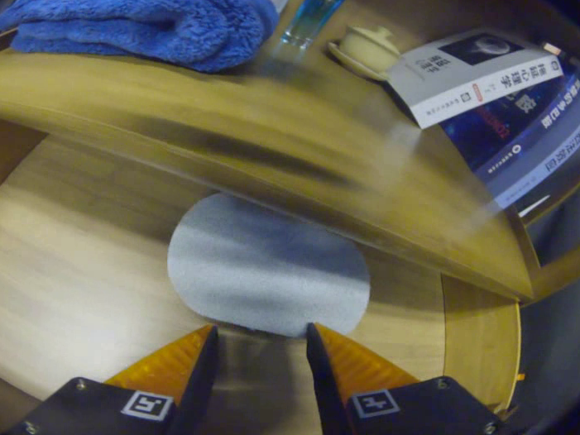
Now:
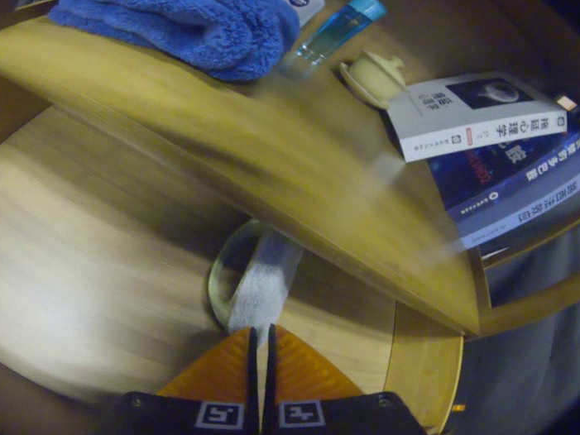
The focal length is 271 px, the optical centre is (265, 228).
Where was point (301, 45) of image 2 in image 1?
[284, 32]
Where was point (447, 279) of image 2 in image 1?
[492, 244]
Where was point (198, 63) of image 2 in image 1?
[177, 58]
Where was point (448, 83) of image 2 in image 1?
[440, 46]
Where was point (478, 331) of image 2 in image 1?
[532, 294]
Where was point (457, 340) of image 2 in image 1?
[512, 308]
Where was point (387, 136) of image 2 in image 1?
[396, 106]
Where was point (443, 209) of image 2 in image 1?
[469, 171]
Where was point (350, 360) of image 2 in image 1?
[405, 348]
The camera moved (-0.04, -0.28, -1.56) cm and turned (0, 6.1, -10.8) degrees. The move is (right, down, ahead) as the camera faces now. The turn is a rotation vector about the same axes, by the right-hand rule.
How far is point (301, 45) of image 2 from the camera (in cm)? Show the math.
Match in image 1: (284, 32)
Lens distortion: too large to triangulate
Depth ≈ 27.3 cm
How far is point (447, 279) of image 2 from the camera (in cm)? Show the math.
Match in image 1: (492, 244)
Lens distortion: too large to triangulate
Depth ≈ 19.4 cm
